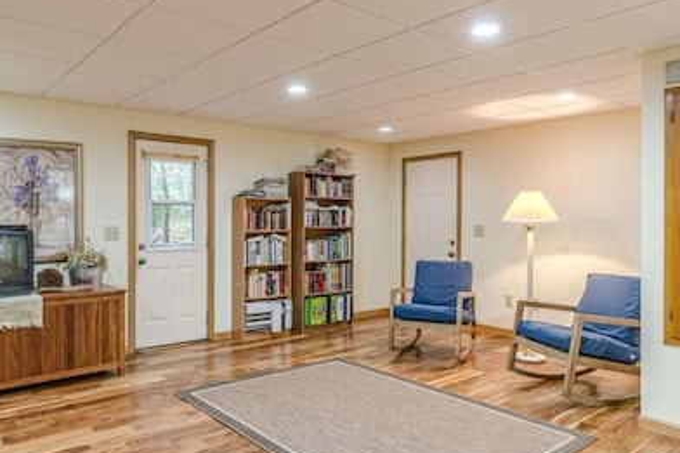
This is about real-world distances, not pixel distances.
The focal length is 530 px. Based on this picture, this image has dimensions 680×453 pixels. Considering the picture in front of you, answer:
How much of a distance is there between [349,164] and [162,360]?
3.08m

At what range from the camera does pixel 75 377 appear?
4038mm

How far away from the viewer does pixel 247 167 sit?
5.65 m

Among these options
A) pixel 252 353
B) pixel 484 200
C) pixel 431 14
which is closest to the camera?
pixel 431 14

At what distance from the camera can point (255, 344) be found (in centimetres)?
528

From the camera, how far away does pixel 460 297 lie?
4.70 meters

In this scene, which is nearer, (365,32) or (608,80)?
(365,32)

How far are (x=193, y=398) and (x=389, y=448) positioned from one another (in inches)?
58.4

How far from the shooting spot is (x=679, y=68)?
10.1 ft

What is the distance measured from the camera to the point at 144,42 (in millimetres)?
2971

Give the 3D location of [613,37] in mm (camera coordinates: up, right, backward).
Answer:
(1038, 1493, -2960)

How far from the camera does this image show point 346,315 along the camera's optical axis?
20.5ft

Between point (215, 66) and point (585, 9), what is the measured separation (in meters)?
2.17

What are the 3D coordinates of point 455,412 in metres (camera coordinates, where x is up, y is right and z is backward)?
(-1.19, 0.74, -3.44)

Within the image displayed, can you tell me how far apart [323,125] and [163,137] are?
1.65 metres

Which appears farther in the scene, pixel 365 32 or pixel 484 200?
pixel 484 200

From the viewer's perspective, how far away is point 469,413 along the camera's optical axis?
3.42 metres

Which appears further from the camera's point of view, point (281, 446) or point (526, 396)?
point (526, 396)

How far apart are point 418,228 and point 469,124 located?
1.62m

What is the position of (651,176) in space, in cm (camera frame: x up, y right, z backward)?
(30, 183, -321)

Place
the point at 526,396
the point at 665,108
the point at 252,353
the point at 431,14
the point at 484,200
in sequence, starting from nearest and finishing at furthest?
the point at 431,14 → the point at 665,108 → the point at 526,396 → the point at 252,353 → the point at 484,200

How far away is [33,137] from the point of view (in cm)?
428

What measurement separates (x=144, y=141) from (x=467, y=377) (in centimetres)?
356
